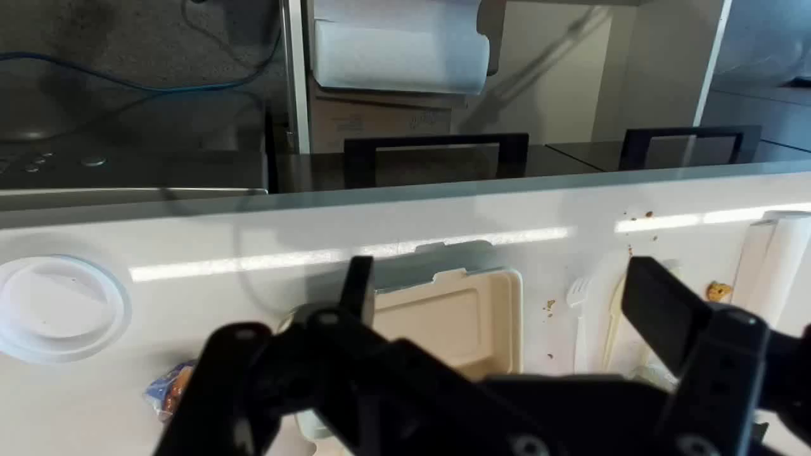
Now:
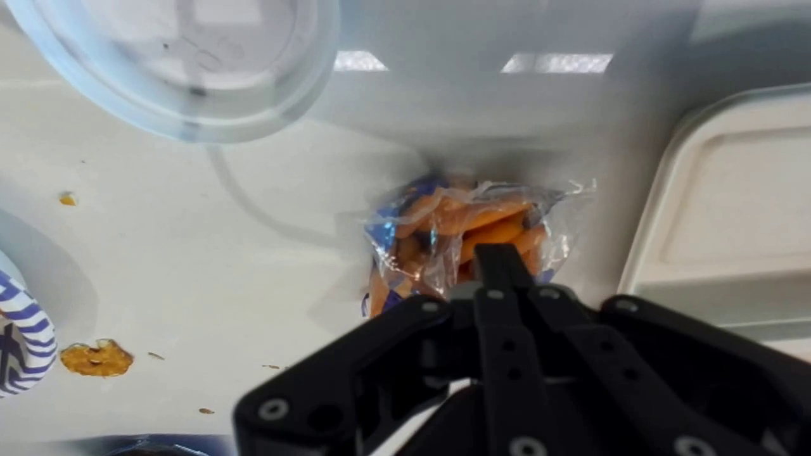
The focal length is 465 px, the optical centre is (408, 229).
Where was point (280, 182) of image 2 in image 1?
[106, 375]
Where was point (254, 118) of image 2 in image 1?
[88, 348]
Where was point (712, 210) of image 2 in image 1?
hidden
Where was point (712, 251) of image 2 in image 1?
hidden
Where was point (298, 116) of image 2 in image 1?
[111, 343]
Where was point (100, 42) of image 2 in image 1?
[13, 327]
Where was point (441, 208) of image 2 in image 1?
[188, 375]
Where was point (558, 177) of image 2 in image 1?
hidden
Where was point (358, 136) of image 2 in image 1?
[145, 347]
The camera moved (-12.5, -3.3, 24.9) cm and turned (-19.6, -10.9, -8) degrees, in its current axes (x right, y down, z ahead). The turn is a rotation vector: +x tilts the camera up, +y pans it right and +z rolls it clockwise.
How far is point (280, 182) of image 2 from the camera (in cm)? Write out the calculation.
In image 1: (106, 375)
Lens distortion: small
Without the rotation = (106, 375) rotated by (19.6, 10.9, 8) degrees = (222, 174)
Shift in x = 222 - 280 = -58 px
Pixels from centre = 222 - 408 = -186 px
Depth = (focal length · move right - pixels from centre · move ahead) / shift = (465 · (-12.5) - (-186) · 24.9) / (-58) = (-5812.5 - (-4631.4)) / (-58) = -1181.1 / (-58) = 20.4 cm
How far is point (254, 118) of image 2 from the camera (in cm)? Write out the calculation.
In image 1: (88, 348)
Lens distortion: small
Without the rotation = (88, 348) rotated by (19.6, 10.9, 8) degrees = (206, 148)
Shift in x = 206 - 254 = -48 px
Pixels from centre = 206 - 408 = -202 px
Depth = (focal length · move right - pixels from centre · move ahead) / shift = (465 · (-12.5) - (-202) · 24.9) / (-48) = (-5812.5 - (-5029.8)) / (-48) = -782.7 / (-48) = 16.3 cm
